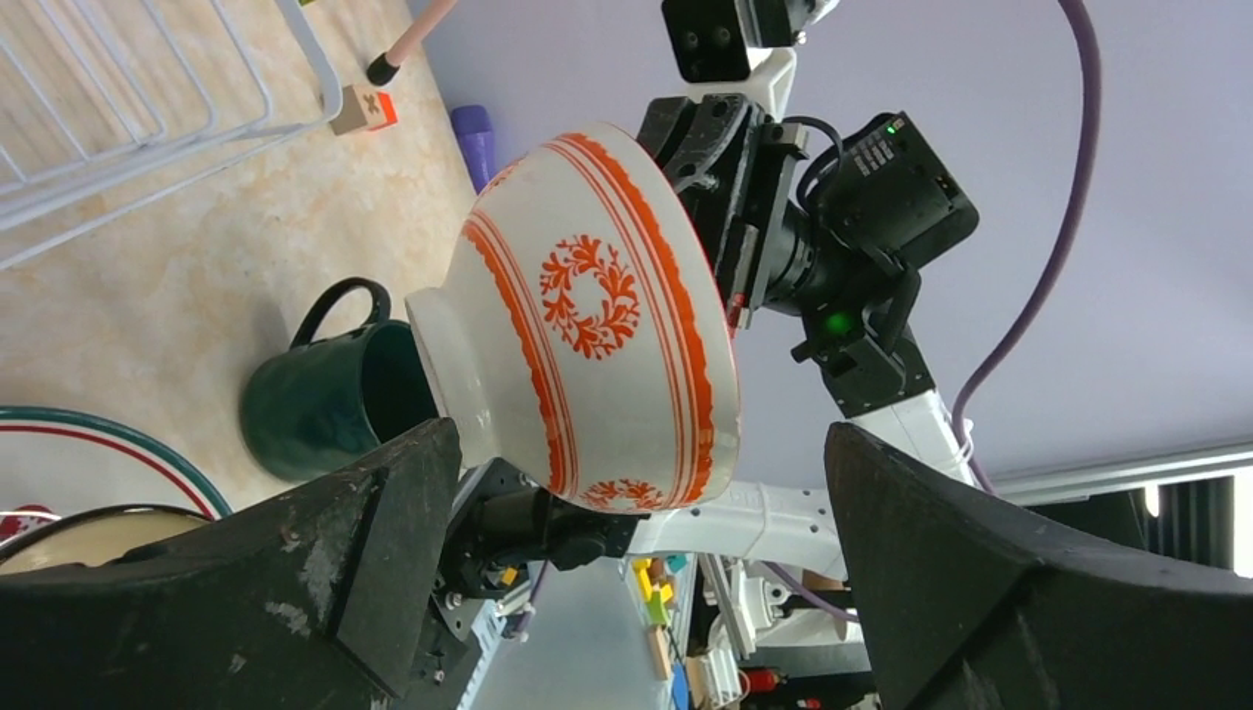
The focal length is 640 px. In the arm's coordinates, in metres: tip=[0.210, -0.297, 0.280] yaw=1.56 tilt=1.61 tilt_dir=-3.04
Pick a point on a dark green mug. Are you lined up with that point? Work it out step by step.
Dark green mug: at (337, 395)
Going straight down, the gripper lands at: (637, 438)
Error right in the picture ≈ 0.062 m (as if seen from straight overhead; perspective puts the point's pixel left of the landing spot)
Error up in the picture ≈ 0.133 m
Picture right, in the arm's axes = (cos(yaw), sin(yaw)) = (cos(1.56), sin(1.56)) = (0.011, 1.000)
Picture up, in the arm's axes = (-sin(yaw), cos(yaw)) = (-1.000, 0.011)
Move = error right * picture right + error up * picture up = 0.062 * (0.011, 1.000) + 0.133 * (-1.000, 0.011) = (-0.132, 0.063) m
Target = tip + move = (0.210, -0.297) + (-0.132, 0.063) = (0.078, -0.234) m
Length of the move = sqrt((-0.132)^2 + 0.063^2) = 0.146 m
Lined up (within 0.02 m)? 0.146 >= 0.02, so no
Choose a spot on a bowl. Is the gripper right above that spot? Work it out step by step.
Bowl: at (572, 333)
Going straight down, the gripper lands at: (637, 438)
Error right in the picture ≈ -0.027 m
Error up in the picture ≈ 0.010 m
Picture right, in the arm's axes = (cos(yaw), sin(yaw)) = (cos(1.56), sin(1.56)) = (0.011, 1.000)
Picture up, in the arm's axes = (-sin(yaw), cos(yaw)) = (-1.000, 0.011)
Move = error right * picture right + error up * picture up = -0.027 * (0.011, 1.000) + 0.010 * (-1.000, 0.011) = (-0.010, -0.027) m
Target = tip + move = (0.210, -0.297) + (-0.010, -0.027) = (0.200, -0.324) m
Length of the move = sqrt((-0.010)^2 + (-0.027)^2) = 0.029 m
Lined up (within 0.02 m)? 0.029 >= 0.02, so no
